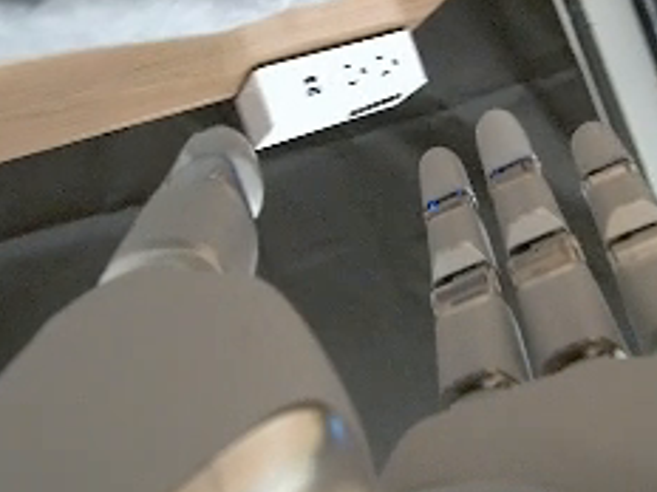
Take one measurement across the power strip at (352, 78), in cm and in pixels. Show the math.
Actual size ≈ 14.9 cm
Edge pixels: (242, 113), (420, 57)
Size in the image = √((420 − 242)² + (113 − 57)²) = 187 px
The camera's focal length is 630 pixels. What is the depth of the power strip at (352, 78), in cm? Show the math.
Depth = focal length × actual size / size in the image = 630 × 14.9 / 187 = 50.2 cm
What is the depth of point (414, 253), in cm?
54.8
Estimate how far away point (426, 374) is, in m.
0.53
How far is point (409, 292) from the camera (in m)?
0.54
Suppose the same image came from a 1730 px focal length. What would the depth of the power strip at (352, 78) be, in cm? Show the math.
Depth = focal length × actual size / size in the image = 1730 × 14.9 / 187 = 137.8 cm
